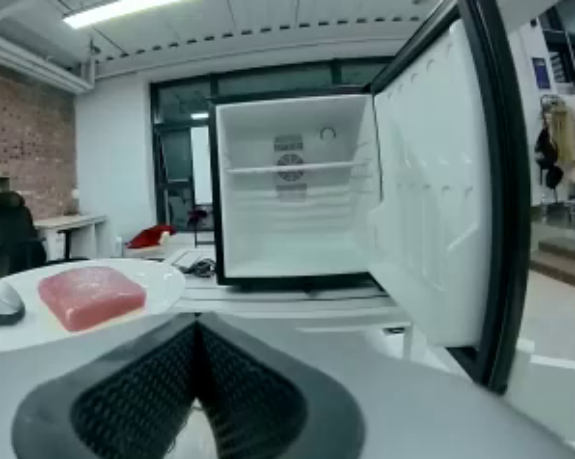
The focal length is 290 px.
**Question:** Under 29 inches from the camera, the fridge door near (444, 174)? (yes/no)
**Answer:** yes

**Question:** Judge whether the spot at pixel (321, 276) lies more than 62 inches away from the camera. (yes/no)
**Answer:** no

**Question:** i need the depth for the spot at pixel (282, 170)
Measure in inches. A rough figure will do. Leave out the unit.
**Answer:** 33

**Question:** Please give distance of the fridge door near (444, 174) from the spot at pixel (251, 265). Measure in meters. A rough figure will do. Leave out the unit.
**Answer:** 0.50

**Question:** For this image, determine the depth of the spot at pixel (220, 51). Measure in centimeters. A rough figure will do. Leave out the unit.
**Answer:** 320

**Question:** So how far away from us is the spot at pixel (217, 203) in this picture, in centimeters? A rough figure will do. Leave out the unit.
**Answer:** 68

